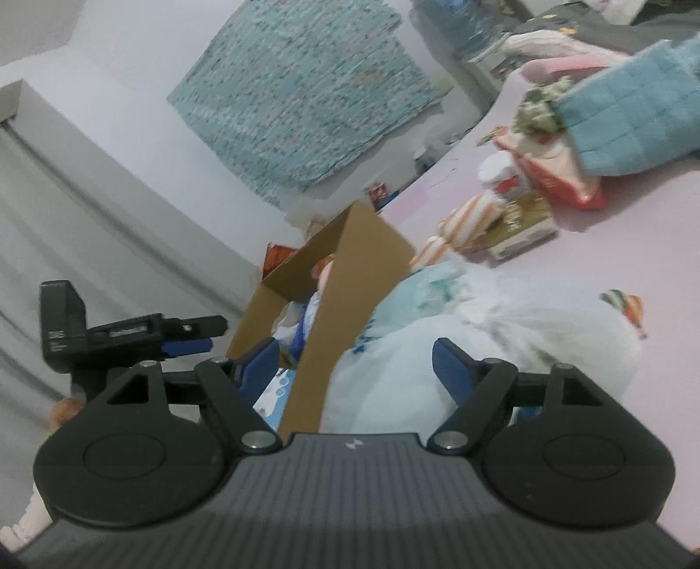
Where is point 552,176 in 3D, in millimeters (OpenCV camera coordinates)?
(189, -100, 261)

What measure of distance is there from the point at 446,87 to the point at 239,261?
160.0 centimetres

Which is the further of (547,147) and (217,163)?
(217,163)

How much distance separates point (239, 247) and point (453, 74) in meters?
1.621

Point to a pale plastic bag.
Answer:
(442, 333)

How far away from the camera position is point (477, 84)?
148.0cm

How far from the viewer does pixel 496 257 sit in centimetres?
32.2

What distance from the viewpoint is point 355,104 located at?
1602 mm

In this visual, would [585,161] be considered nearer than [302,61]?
Yes

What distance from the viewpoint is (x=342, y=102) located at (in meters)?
1.589

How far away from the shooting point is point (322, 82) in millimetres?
1519

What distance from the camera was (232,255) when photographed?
193.0 cm

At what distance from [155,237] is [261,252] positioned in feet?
2.230

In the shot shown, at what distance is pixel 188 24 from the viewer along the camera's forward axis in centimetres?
127.3

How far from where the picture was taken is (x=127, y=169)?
1.574 meters

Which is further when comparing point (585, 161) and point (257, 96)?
point (257, 96)

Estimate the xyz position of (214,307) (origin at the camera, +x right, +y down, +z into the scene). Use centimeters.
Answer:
(-80.3, 15.4, 171.0)

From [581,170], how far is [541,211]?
0.060m
